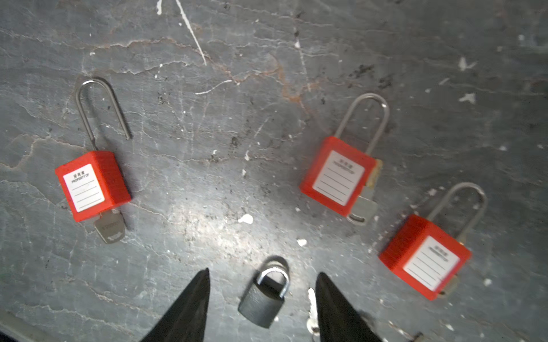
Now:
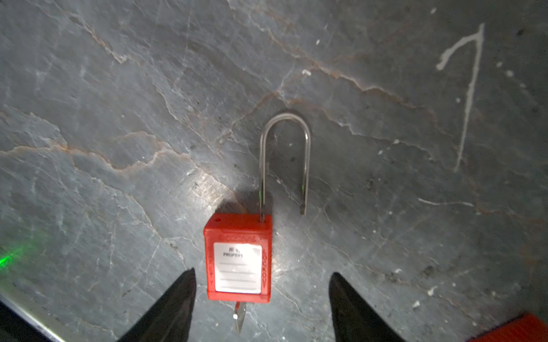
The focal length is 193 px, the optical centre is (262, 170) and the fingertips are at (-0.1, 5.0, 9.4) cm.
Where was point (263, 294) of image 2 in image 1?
[107, 199]
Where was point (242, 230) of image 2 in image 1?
[78, 159]
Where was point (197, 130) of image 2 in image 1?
[48, 118]
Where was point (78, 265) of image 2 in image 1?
[10, 255]
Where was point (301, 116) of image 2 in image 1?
[98, 78]
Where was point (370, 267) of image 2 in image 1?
[194, 158]
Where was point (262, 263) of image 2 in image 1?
[97, 176]
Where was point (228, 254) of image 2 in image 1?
[74, 180]
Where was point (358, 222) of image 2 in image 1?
[168, 129]
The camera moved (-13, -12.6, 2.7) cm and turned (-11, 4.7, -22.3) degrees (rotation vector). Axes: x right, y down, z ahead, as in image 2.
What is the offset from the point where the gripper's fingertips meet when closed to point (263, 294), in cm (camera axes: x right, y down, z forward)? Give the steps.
Same point in image 1: (107, 199)
Lens distortion: small
Without the rotation = (107, 199) rotated by (11, -4.7, 22.3) degrees = (84, 93)
Shift in y = 93 - 294 = -201 px
Pixels from centre = 93 - 170 = -77 px
Depth = (focal length × move down - pixels from centre × move ahead) / shift = (193 × (-12.6) - (-77) × 2.7) / (-201) = (-2431.8 - (-207.9)) / (-201) = -2223.9 / (-201) = 11.1 cm
Right of the camera ≈ 0.1 cm
Down from the camera ≈ 6.7 cm
Offset = (right, down, depth) - fingertips = (0.1, 6.7, 11.1) - (-0.1, 5.0, 9.4) = (0.2, 1.7, 1.7) cm
Between the fingers? no
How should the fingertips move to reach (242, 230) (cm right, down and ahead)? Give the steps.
Same point in image 1: (78, 159)
Lens distortion: small
Without the rotation = (78, 159) rotated by (11, -4.7, 22.3) degrees = (60, 34)
Shift in y = 34 - 230 = -196 px
Pixels from centre = 34 - 170 = -136 px
Depth = (focal length × move down - pixels from centre × move ahead) / shift = (193 × (-12.6) - (-136) × 2.7) / (-196) = (-2431.8 - (-367.2)) / (-196) = -2064.6 / (-196) = 10.5 cm
Right of the camera ≈ -1.1 cm
Down from the camera ≈ 3.0 cm
Offset = (right, down, depth) - fingertips = (-1.1, 3.0, 10.5) - (-0.1, 5.0, 9.4) = (-1.0, -2.0, 1.1) cm
Between the fingers? no
